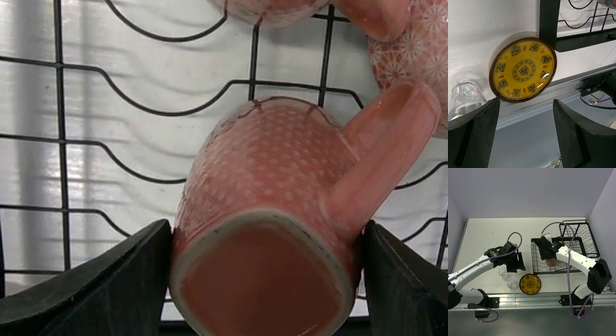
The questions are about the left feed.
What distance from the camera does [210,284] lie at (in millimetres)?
127

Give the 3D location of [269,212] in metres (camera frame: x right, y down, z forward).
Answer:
(0.012, 0.012, 0.119)

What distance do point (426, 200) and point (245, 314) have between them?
0.17 m

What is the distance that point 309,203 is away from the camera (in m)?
0.13

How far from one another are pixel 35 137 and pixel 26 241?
5.9 centimetres

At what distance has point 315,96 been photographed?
23.2 cm

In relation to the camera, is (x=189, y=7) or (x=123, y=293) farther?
(x=189, y=7)

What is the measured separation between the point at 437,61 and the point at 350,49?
50 millimetres

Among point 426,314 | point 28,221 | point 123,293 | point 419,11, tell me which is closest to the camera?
point 426,314

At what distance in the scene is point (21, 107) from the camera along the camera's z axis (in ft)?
0.75

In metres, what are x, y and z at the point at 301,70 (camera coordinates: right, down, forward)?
(0.040, -0.050, 0.227)

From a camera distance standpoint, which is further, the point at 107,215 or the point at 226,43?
the point at 107,215

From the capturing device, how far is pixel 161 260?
0.14m

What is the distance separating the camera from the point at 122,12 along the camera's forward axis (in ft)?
0.72

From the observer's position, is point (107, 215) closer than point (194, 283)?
No

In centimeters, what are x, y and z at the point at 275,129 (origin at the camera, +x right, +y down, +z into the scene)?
(1.8, -1.3, 15.4)

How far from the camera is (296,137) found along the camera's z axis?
0.491 feet

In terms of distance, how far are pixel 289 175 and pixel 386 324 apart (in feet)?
0.16

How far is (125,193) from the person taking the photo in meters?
0.24

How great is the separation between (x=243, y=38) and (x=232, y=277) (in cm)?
13.5

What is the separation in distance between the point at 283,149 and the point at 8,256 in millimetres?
173

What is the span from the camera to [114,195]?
242mm

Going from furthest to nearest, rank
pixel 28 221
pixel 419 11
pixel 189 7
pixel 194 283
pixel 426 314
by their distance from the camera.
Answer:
pixel 28 221
pixel 189 7
pixel 419 11
pixel 194 283
pixel 426 314
